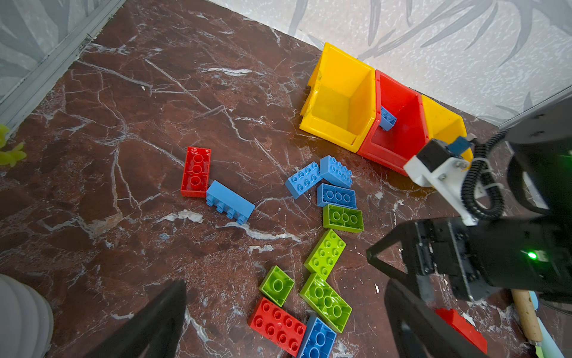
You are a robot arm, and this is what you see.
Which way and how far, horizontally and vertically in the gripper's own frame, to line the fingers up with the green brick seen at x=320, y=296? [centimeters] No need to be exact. 5 centimeters to the right, 16 centimeters down
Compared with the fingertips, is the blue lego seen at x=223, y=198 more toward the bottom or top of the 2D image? top
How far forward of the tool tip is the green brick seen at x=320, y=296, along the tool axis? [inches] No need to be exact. 4 inches
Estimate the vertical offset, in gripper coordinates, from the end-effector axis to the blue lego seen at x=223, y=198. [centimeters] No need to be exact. 5 centimeters down
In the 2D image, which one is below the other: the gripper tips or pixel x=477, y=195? the gripper tips
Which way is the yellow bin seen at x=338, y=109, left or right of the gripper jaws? right
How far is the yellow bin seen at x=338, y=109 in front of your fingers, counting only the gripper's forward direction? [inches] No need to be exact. 16 inches
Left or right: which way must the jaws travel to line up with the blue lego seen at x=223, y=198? left
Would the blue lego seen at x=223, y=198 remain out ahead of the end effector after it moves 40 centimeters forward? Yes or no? no
